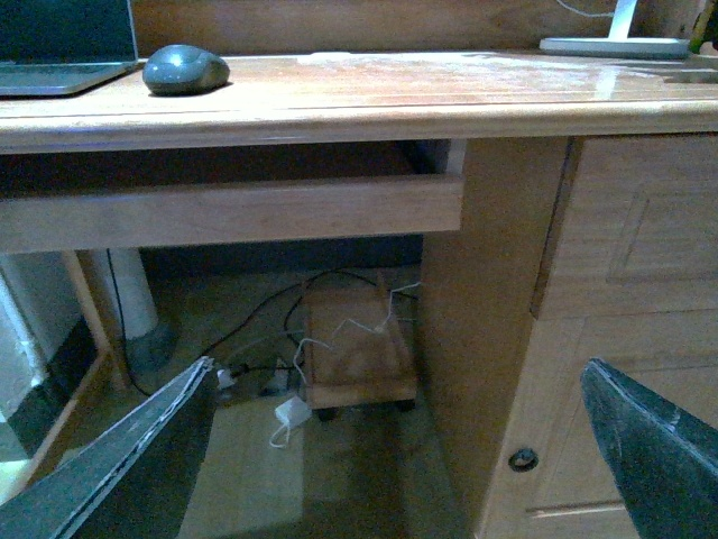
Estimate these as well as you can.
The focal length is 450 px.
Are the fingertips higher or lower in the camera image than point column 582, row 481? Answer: higher
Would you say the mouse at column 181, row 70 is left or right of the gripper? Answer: left
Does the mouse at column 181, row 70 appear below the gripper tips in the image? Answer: no
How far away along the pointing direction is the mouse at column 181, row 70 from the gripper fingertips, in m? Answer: approx. 0.337 metres
